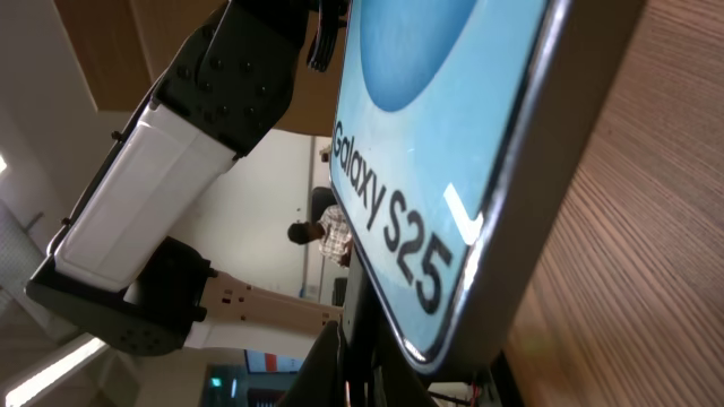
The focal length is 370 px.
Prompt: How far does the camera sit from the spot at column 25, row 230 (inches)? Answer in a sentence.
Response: From where the picture was taken, the spot at column 25, row 230 is about 88.7 inches away.

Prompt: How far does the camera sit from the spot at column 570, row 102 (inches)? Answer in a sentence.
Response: From where the picture was taken, the spot at column 570, row 102 is about 1.1 inches away.

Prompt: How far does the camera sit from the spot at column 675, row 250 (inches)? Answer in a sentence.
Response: From where the picture was taken, the spot at column 675, row 250 is about 9.4 inches away.

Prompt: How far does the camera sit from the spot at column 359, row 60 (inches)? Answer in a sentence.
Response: From where the picture was taken, the spot at column 359, row 60 is about 2.8 inches away.

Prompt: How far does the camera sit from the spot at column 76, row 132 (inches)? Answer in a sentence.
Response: From where the picture was taken, the spot at column 76, row 132 is about 95.2 inches away.

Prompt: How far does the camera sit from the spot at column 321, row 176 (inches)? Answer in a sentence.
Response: From where the picture was taken, the spot at column 321, row 176 is about 108.6 inches away.

